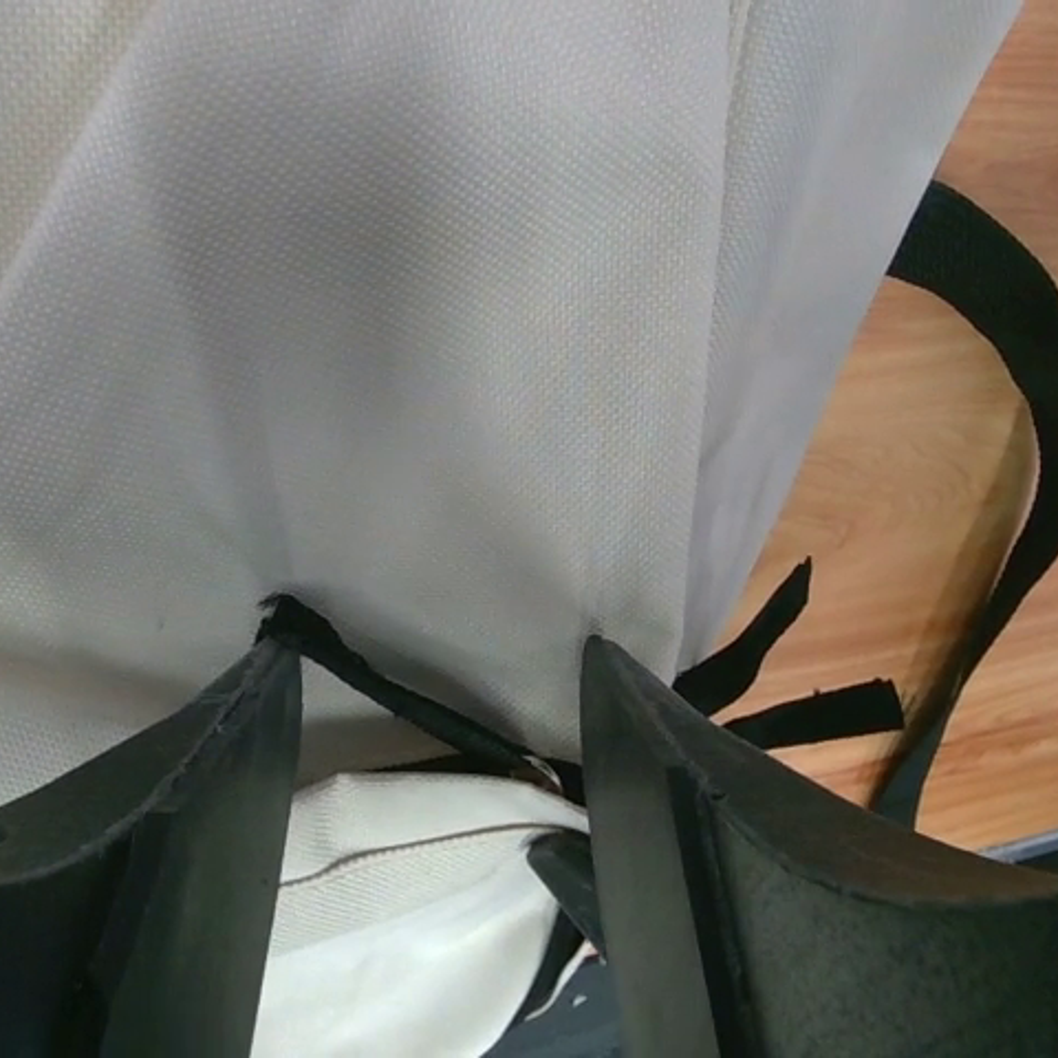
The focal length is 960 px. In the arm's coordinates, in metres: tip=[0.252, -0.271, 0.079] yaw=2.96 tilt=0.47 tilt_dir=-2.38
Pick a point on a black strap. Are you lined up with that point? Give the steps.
Black strap: pixel (964, 258)
Spot straight below the gripper: (438, 649)
Gap right in the image ≈ 0.148 m
Gap up in the image ≈ 0.038 m
Image right, in the arm's axes = (cos(yaw), sin(yaw)) = (cos(2.96), sin(2.96)) = (-0.984, 0.181)
Image up, in the arm's axes = (-sin(yaw), cos(yaw)) = (-0.181, -0.984)
Move = gap right · image right + gap up · image up = 0.148 · (-0.984, 0.181) + 0.038 · (-0.181, -0.984) = (-0.153, -0.011) m
New position = tip + move = (0.252, -0.271) + (-0.153, -0.011) = (0.099, -0.282) m
Distance to move = √((-0.153)² + (-0.011)²) = 0.153 m
Lined up (within 0.02 m)? 0.153 ≥ 0.02, so no
